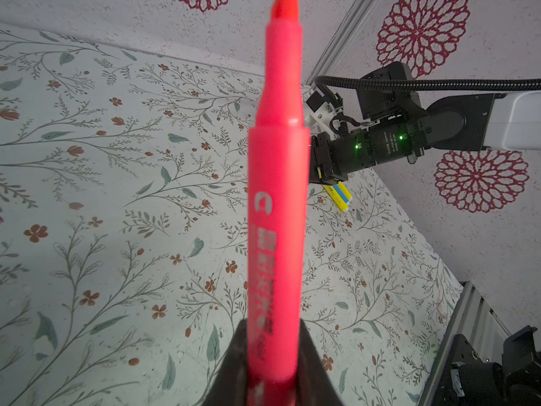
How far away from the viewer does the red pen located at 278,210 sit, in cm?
About 5.3 cm

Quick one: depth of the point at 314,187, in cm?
About 48.3 cm

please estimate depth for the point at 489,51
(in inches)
About 19.4 in

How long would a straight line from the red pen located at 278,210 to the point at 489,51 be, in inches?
About 28.5 in

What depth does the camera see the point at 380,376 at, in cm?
About 32.2 cm

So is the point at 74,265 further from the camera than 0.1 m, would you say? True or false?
True

